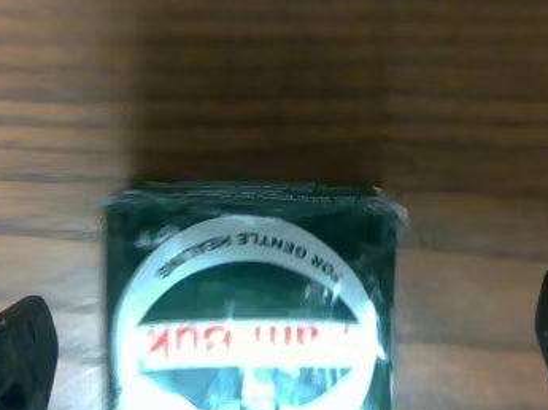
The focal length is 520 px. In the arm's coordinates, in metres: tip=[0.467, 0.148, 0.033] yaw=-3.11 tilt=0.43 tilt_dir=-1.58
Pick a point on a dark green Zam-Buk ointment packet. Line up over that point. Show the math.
Dark green Zam-Buk ointment packet: at (251, 264)
Where the gripper would land: (280, 332)
Offset right in the image ≈ -0.006 m
Offset up in the image ≈ 0.012 m
Image right, in the arm's axes = (cos(yaw), sin(yaw)) = (cos(-3.11), sin(-3.11)) = (-1.000, -0.032)
Image up, in the arm's axes = (-sin(yaw), cos(yaw)) = (0.032, -1.000)
Move = offset right * image right + offset up * image up = -0.006 * (-1.000, -0.032) + 0.012 * (0.032, -1.000) = (0.006, -0.012) m
Goal = tip + move = (0.467, 0.148) + (0.006, -0.012) = (0.473, 0.136) m
Distance to move = sqrt(0.006^2 + (-0.012)^2) = 0.013 m
Lined up to begin with (within 0.02 m)? 0.013 < 0.02, so yes
